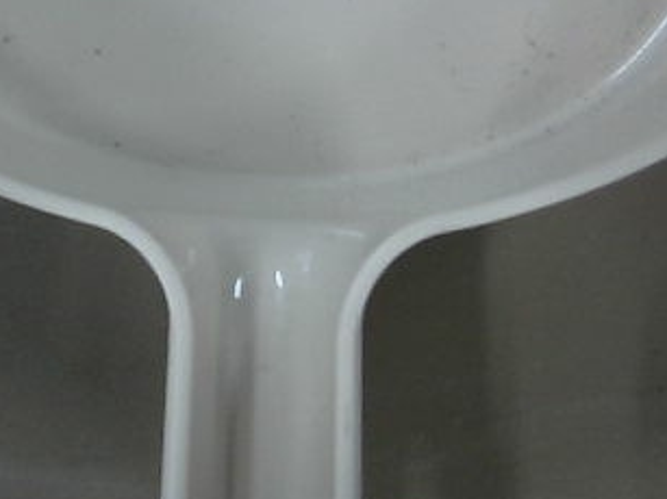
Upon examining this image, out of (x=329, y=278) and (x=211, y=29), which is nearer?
(x=329, y=278)

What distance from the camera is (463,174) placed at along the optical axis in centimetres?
19.8

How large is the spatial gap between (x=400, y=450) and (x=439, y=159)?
0.206ft

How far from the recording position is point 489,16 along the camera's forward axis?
222 millimetres

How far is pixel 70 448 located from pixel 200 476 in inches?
3.26

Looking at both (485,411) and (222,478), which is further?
(485,411)

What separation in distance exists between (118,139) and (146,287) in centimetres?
3.3

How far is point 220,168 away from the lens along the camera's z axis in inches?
8.51

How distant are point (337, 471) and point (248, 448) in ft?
0.04

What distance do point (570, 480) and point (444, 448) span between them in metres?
0.03

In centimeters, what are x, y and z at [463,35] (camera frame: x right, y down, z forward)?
(2.7, -4.5, 22.1)

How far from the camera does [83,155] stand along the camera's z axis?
0.21 meters

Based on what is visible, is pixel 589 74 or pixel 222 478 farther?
pixel 589 74

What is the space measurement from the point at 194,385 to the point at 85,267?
81 mm

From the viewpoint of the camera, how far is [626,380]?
0.22m

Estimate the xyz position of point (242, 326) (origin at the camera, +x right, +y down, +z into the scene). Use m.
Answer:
(-0.014, 0.012, 0.150)

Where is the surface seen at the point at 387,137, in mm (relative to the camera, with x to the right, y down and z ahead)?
(11, -24, 218)

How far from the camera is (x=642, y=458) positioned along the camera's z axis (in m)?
0.22

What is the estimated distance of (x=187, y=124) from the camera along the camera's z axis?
0.22 meters

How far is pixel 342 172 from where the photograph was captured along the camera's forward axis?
8.56 inches

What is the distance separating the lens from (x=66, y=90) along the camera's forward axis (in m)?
0.22
